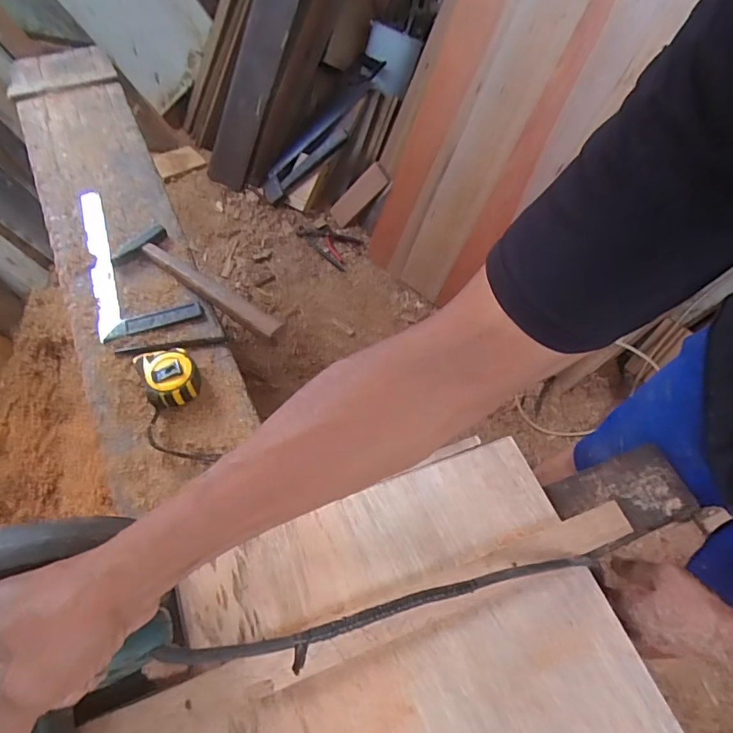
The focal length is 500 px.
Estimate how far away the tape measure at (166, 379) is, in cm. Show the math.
Opposite edges: (159, 350), (182, 406)
True size across the view ≈ 7.3 cm
Size in the image = sqrt((182 - 159)^2 + (406 - 350)^2) = 61 px
Distance from the camera = focal length * true size / size in the image = 500 * 7.3 / 61 = 59.8 cm
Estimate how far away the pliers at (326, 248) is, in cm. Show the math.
Opposite edges: (296, 231), (345, 266)
True size across the view ≈ 19.5 cm
Size in the image = sqrt((345 - 296)^2 + (266 - 231)^2) = 60 px
Distance from the camera = focal length * true size / size in the image = 500 * 19.5 / 60 = 162.5 cm
